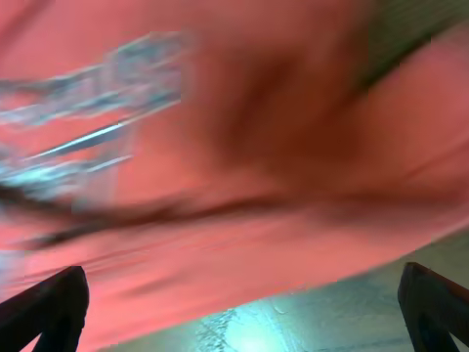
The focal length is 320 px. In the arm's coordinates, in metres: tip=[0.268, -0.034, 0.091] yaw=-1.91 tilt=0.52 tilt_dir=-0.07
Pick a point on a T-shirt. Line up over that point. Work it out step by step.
T-shirt: pixel (177, 111)
Where the gripper would land: (265, 242)
Offset right in the picture ≈ -0.058 m
Offset up in the picture ≈ 0.083 m
Picture right, in the arm's axes = (cos(yaw), sin(yaw)) = (cos(-1.91), sin(-1.91)) = (-0.333, -0.943)
Picture up, in the arm's axes = (-sin(yaw), cos(yaw)) = (0.943, -0.333)
Move = offset right * picture right + offset up * picture up = -0.058 * (-0.333, -0.943) + 0.083 * (0.943, -0.333) = (0.098, 0.027) m
Target = tip + move = (0.268, -0.034) + (0.098, 0.027) = (0.366, -0.007) m
Length of the move = sqrt(0.098^2 + 0.027^2) = 0.102 m
Lined up already (within 0.02 m)? 0.102 >= 0.02, so no
